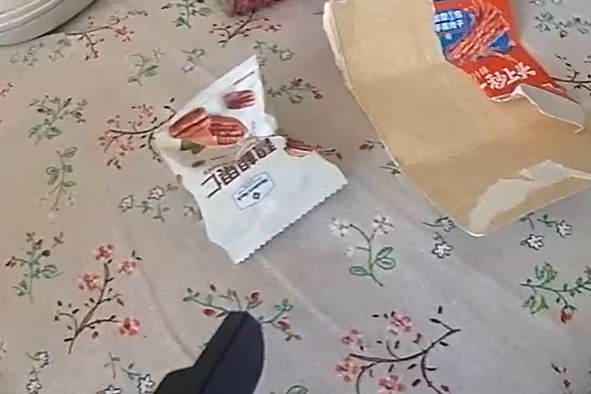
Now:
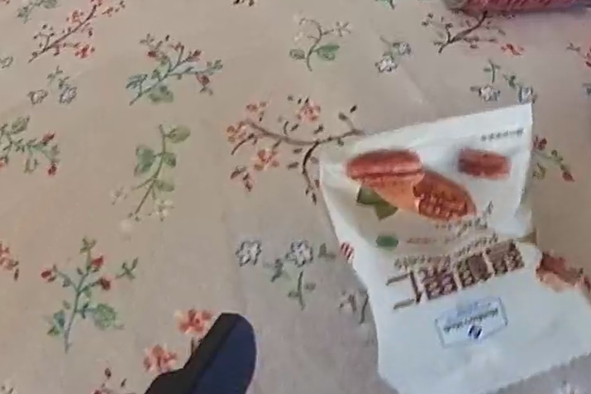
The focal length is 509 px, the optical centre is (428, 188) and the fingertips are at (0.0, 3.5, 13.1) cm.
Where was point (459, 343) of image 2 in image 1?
[249, 206]
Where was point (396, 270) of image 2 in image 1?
[205, 176]
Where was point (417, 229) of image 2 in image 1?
[217, 152]
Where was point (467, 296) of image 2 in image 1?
[246, 176]
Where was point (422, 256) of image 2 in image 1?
[218, 163]
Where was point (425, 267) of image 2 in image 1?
[219, 168]
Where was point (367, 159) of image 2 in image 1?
[178, 122]
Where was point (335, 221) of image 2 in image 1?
[170, 165]
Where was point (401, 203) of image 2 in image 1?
[206, 142]
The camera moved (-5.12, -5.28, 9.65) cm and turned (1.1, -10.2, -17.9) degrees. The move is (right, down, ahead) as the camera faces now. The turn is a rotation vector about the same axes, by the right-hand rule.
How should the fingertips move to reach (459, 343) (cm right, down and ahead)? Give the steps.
In image 1: (249, 206)
Lens distortion: small
Without the rotation = (249, 206) rotated by (-1.1, 10.2, 17.9) degrees = (346, 175)
Shift in y = 175 - 343 = -168 px
Pixels from centre = 175 - 188 = -13 px
Depth = (focal length * move down - pixels from centre * move ahead) / shift = (509 * (-5.28) - (-13) * 9.65) / (-168) = (-2687.52 - (-125.45)) / (-168) = -2562.07 / (-168) = 15.3 cm
Right of the camera ~ 0.9 cm
Down from the camera ~ 4.8 cm
From the fingertips = (right, down, depth) - fingertips = (0.9, 4.8, 15.3) - (0.0, 3.5, 13.1) = (0.9, 1.3, 2.2) cm
If I closed now, would that point be between the fingertips? no
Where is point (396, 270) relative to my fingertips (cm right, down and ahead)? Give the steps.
In image 1: (205, 176)
Lens distortion: large, but it has little effect on this depth
Without the rotation = (205, 176) rotated by (-1.1, 10.2, 17.9) degrees = (317, 136)
Shift in y = 136 - 270 = -134 px
Pixels from centre = 136 - 188 = -52 px
Depth = (focal length * move down - pixels from centre * move ahead) / shift = (509 * (-5.28) - (-52) * 9.65) / (-134) = (-2687.52 - (-501.8)) / (-134) = -2185.72 / (-134) = 16.3 cm
Right of the camera = (x - centre x) * depth / focal length = (396 - 428) * 16.3 / 509 = -1.0 cm
Down from the camera = (y - centre y) * depth / focal length = (270 - 188) * 16.3 / 509 = 2.6 cm
From the fingertips = (right, down, depth) - fingertips = (-1.0, 2.6, 16.3) - (0.0, 3.5, 13.1) = (-1.0, -0.9, 3.2) cm
If I closed now, would that point be between the fingertips? no
